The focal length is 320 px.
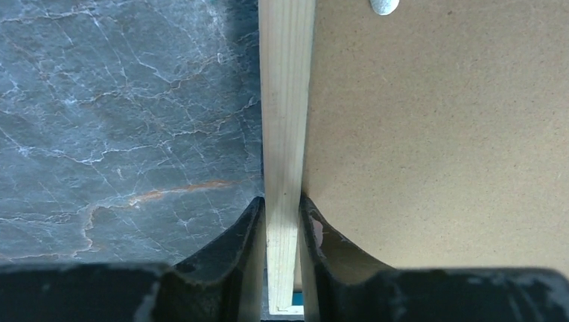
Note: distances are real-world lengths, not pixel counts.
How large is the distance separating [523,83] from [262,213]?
10.7 centimetres

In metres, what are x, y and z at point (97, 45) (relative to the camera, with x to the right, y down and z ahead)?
(-0.064, -0.039, 0.109)

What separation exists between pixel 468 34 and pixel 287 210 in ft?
0.31

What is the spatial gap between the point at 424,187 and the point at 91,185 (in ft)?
0.52

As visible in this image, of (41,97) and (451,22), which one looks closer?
(451,22)

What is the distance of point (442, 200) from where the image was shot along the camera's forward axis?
0.16 meters

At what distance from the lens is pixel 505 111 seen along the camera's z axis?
0.12 meters

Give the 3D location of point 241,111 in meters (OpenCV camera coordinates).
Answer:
(-0.017, -0.019, 0.128)

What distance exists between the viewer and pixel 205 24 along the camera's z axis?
105 millimetres

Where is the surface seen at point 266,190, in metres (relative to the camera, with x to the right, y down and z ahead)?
(-0.007, 0.013, 0.136)

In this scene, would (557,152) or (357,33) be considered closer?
(357,33)

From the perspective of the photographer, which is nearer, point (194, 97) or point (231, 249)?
point (231, 249)

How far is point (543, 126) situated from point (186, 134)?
0.15m

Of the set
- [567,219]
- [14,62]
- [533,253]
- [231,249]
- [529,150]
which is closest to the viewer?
[231,249]

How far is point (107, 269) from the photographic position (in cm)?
3.4

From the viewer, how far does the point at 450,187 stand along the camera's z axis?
15.1cm

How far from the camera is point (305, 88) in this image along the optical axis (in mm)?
107

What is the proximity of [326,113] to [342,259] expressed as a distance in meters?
0.06

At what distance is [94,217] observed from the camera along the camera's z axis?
0.17 m

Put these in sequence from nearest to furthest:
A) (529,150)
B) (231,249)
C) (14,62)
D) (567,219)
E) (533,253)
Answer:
(231,249), (14,62), (529,150), (567,219), (533,253)

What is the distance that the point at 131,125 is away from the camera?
131mm

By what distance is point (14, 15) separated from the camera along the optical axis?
10.2cm
